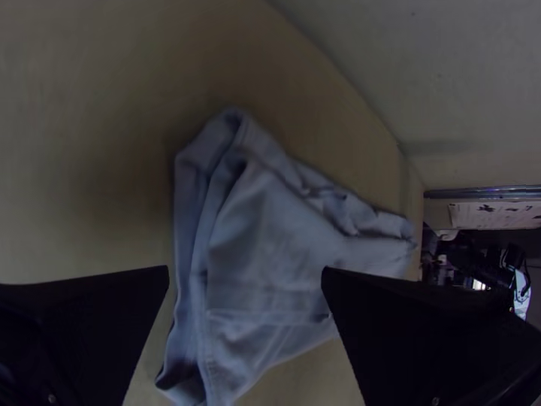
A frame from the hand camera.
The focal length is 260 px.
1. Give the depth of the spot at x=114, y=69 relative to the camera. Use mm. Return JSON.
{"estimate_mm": 128}
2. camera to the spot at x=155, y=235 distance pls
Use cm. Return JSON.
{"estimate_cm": 15.4}
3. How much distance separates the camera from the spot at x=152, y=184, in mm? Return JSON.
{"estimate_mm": 152}
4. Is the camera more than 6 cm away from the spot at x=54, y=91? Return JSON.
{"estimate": true}
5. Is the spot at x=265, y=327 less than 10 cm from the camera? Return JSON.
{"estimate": false}
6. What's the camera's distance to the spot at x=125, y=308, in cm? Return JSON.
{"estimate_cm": 6.5}
